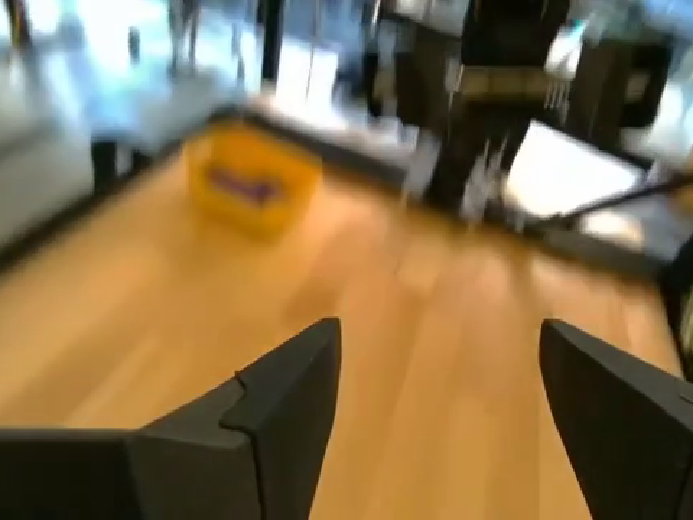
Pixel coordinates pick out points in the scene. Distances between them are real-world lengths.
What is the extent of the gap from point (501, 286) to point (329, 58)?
3.085 meters

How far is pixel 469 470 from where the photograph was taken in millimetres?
411

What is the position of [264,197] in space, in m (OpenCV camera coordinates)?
(-0.102, -0.080, 0.610)

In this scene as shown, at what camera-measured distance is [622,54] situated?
0.867 feet

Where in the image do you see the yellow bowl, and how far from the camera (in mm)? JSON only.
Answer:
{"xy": [250, 179], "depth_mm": 629}

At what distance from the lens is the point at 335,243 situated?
603 mm

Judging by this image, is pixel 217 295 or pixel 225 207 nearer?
pixel 217 295

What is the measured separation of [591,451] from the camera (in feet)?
0.252

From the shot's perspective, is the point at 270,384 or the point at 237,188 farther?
the point at 237,188

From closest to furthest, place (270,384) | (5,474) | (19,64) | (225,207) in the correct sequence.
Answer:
1. (5,474)
2. (270,384)
3. (225,207)
4. (19,64)

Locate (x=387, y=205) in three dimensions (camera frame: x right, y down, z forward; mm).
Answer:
(62, -80, 688)

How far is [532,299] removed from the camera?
596mm

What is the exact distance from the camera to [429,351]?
502 millimetres

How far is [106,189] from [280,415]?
581mm

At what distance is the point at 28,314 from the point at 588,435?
0.496 m

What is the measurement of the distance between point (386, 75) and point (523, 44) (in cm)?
9.7

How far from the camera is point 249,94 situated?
83.0 centimetres

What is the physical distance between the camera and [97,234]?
53.5 centimetres
